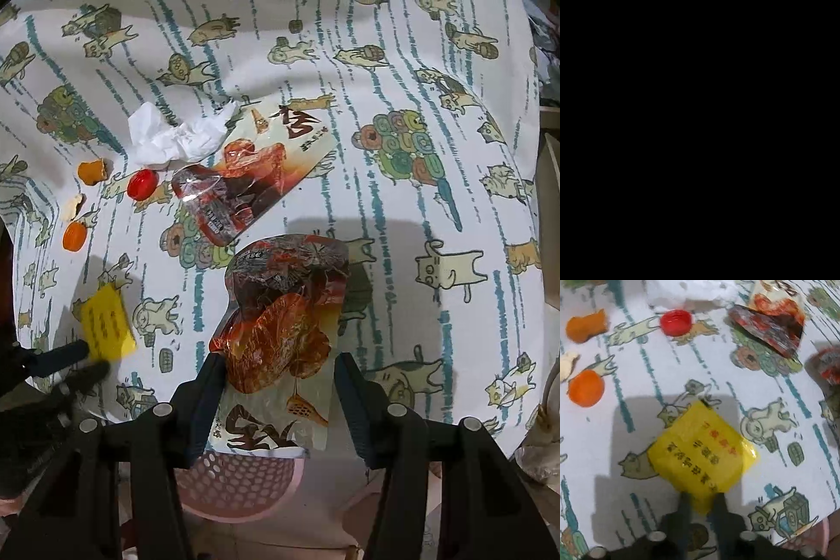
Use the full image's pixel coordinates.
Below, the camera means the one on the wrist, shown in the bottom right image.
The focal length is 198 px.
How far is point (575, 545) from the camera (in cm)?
11.9
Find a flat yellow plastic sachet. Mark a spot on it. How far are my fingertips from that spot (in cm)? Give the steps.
Where the fingertips would meet: pixel (701, 498), depth ~ 13.1 cm
Flat yellow plastic sachet: pixel (703, 449), depth ~ 12.8 cm
Ahead = object depth - fingertip depth = 12.8 - 13.1 = -0.3 cm
Right of the fingertips ~ 0.2 cm
Down from the fingertips ~ -3.3 cm
Total distance = sqrt(ahead**2 + right**2 + down**2) = sqrt((-0.3)**2 + 0.2**2 + (-3.3)**2) = 3.3 cm
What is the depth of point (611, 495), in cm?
12.8
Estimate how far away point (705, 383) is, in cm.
14.6
